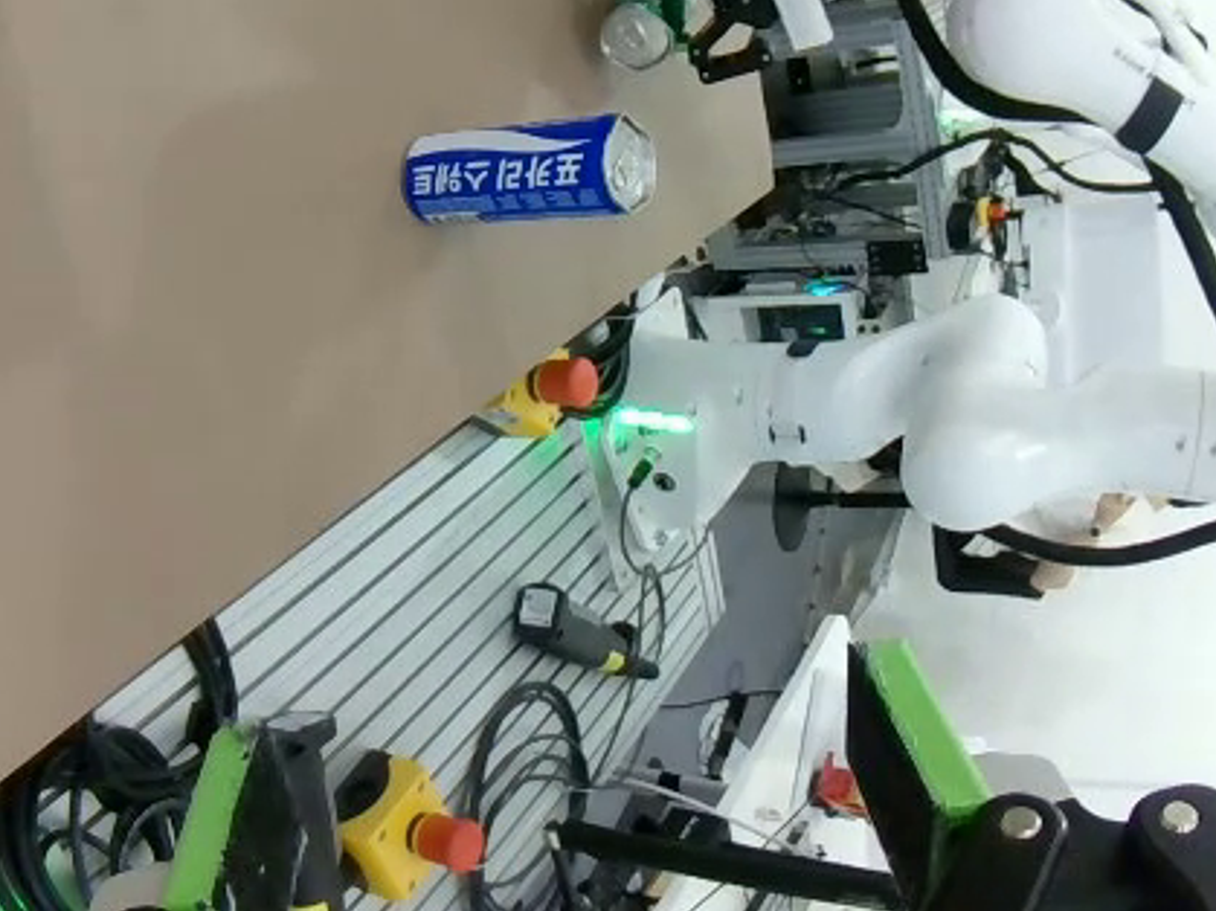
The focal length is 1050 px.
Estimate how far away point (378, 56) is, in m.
0.546
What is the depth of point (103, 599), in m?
0.420
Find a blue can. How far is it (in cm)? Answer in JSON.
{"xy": [552, 169], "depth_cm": 52.1}
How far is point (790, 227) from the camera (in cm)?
305.8
